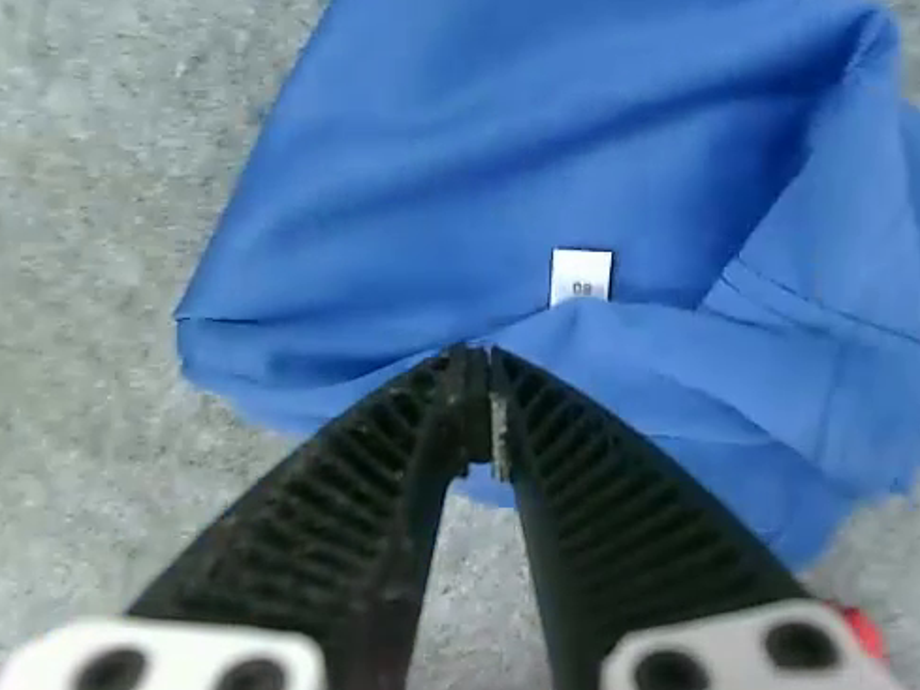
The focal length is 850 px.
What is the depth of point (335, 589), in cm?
8.5
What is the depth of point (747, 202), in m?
0.219
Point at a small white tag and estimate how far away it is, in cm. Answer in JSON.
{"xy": [582, 277], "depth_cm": 22.3}
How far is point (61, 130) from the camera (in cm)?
21.5
